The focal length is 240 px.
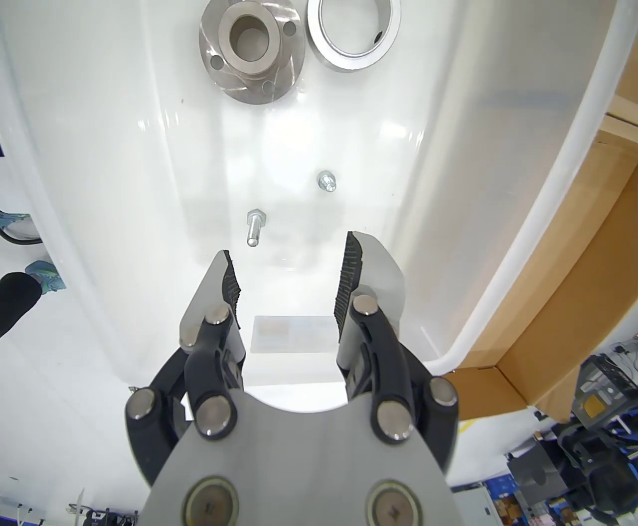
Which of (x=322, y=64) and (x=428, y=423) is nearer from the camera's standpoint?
(x=428, y=423)

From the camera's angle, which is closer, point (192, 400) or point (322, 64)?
point (192, 400)

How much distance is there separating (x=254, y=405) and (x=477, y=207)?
0.471 ft

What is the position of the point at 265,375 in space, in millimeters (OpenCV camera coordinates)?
(-26, 72, 140)

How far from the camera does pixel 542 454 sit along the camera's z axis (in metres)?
2.62

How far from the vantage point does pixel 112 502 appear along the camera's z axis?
232.5 cm

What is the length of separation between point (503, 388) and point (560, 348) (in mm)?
98

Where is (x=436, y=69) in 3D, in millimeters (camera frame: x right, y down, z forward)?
(80, -114, 142)

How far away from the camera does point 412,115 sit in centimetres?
15.6

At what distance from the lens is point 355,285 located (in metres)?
0.10

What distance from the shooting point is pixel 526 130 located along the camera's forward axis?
101mm

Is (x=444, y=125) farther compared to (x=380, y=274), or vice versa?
(x=444, y=125)

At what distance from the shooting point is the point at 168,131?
151 mm

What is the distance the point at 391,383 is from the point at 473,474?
18.704 feet

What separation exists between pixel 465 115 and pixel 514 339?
1.081 feet

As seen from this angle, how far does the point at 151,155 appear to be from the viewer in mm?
157

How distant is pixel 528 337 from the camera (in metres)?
0.30
